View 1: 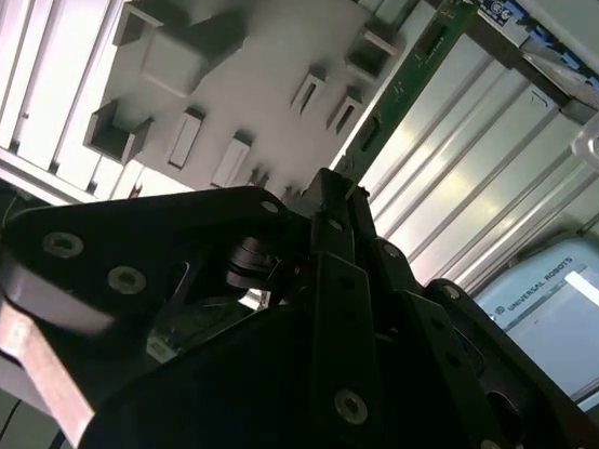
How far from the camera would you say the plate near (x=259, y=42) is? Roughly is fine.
346 millimeters
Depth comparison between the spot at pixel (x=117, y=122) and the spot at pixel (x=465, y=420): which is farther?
The spot at pixel (x=117, y=122)
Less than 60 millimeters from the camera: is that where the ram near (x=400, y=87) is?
No
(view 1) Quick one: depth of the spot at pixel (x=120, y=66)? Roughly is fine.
365 millimeters
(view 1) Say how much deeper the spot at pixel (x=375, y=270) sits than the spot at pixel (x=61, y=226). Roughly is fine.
42 millimeters
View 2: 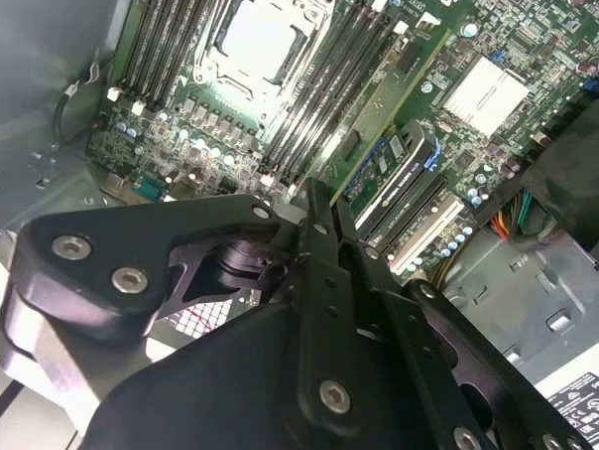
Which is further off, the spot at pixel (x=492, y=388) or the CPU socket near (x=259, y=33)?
The CPU socket near (x=259, y=33)
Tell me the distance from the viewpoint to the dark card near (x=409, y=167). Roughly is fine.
247 millimeters
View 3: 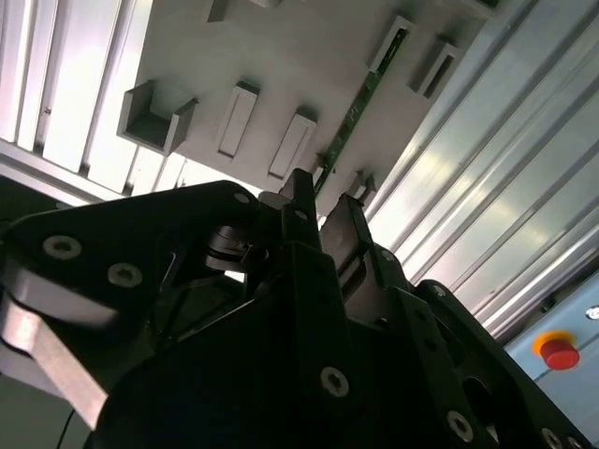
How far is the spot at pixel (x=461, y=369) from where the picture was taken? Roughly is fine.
102 millimeters
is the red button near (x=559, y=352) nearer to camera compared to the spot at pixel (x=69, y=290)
No
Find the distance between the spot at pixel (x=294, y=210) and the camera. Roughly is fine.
121 millimeters
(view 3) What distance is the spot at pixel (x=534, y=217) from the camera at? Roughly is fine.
324 millimeters
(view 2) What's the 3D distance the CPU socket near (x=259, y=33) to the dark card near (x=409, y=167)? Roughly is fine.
139 millimeters
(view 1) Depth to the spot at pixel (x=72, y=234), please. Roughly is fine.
79 millimeters
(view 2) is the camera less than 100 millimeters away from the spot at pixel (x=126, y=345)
Yes
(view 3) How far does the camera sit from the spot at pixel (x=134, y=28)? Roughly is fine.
263 millimeters
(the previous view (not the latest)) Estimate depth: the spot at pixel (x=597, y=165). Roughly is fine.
231 millimeters
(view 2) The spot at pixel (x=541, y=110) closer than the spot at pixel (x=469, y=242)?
Yes
